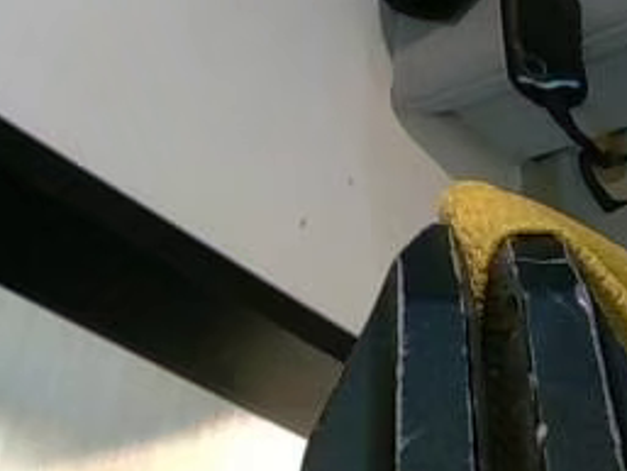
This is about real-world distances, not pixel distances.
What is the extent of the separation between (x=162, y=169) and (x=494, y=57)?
343mm

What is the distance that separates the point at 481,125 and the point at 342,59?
6.74 inches

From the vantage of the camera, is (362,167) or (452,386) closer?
(452,386)

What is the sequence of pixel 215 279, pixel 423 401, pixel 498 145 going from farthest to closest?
1. pixel 498 145
2. pixel 215 279
3. pixel 423 401

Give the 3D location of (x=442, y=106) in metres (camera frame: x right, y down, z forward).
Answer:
(0.134, -0.135, 1.017)

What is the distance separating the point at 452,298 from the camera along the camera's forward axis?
0.089 meters

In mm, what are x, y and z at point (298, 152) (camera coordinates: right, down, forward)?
(-13, -77, 906)

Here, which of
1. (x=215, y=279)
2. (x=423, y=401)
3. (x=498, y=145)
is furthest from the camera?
(x=498, y=145)

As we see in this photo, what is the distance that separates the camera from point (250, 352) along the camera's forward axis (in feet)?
2.884

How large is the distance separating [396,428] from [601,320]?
0.075 ft

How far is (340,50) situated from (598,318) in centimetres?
91.9

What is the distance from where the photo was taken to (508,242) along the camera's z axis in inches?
3.88

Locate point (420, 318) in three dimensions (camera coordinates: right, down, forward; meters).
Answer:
(0.009, 0.007, 0.087)

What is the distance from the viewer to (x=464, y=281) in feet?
0.309

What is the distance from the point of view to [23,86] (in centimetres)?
73.3

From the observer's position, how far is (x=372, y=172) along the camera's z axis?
96.7 cm

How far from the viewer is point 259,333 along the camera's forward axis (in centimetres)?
85.0

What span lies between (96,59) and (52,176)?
10.6 cm

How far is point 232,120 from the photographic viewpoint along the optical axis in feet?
2.830

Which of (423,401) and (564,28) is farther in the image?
(564,28)

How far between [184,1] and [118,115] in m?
0.138

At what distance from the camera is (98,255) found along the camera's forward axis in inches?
31.31
